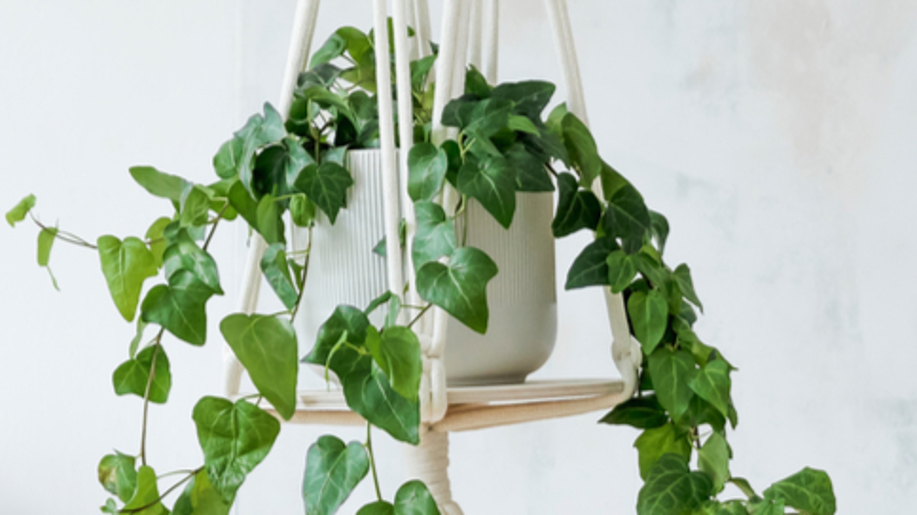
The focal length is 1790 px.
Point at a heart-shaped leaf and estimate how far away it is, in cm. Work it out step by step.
Location: (268, 356)
Opposite edges: (245, 315), (294, 409)
Span in the image = √((294 − 245)² + (409 − 315)²) = 106 px
Actual span ≈ 5.6 cm
Depth = focal length × actual span ÷ span in the image = 1790 × 5.6 ÷ 106 = 94.6 cm
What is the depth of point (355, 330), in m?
0.976
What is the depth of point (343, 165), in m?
1.053
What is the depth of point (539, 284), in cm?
108.3
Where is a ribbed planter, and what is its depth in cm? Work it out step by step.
Location: (484, 231)
Opposite edges: (313, 239), (556, 313)
Span in the image = √((556 − 313)² + (313 − 239)²) = 254 px
Actual span ≈ 15.1 cm
Depth = focal length × actual span ÷ span in the image = 1790 × 15.1 ÷ 254 = 106.4 cm
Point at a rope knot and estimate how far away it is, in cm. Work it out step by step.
Location: (432, 464)
Opposite edges: (425, 432), (442, 506)
Span in the image = √((442 − 425)² + (506 − 432)²) = 76 px
Actual span ≈ 4.5 cm
Depth = focal length × actual span ÷ span in the image = 1790 × 4.5 ÷ 76 = 106.0 cm
